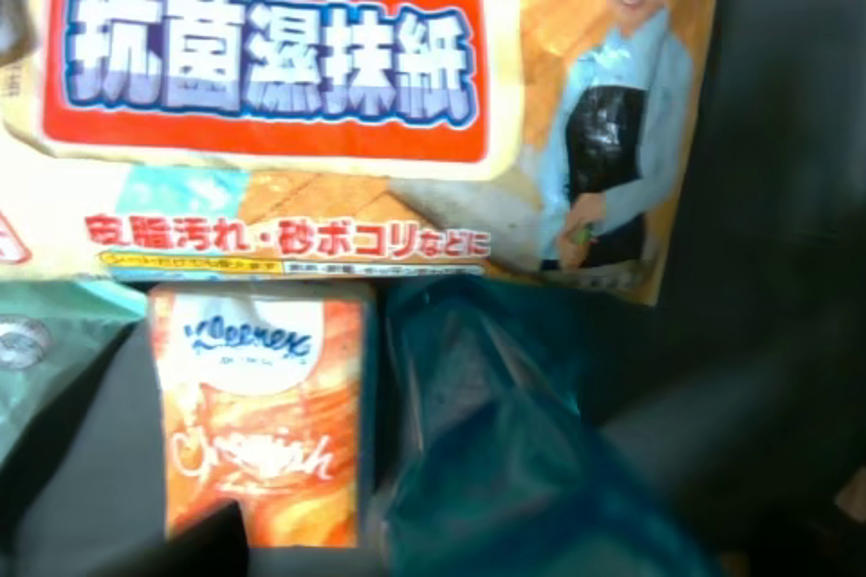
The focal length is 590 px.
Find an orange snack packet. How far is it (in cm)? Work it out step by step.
Pixel: (260, 348)
Opposite edges: (163, 416), (363, 416)
Size in pixels = 363 − 163 = 200 px
Actual size ≈ 5.2 cm
Distance from the camera = focal length × actual size ÷ size in pixels = 590 × 5.2 ÷ 200 = 15.3 cm
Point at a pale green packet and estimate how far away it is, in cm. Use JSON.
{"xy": [8, 336], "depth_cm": 14.0}
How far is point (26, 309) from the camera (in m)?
0.140
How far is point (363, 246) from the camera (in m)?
0.126
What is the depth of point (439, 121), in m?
0.126
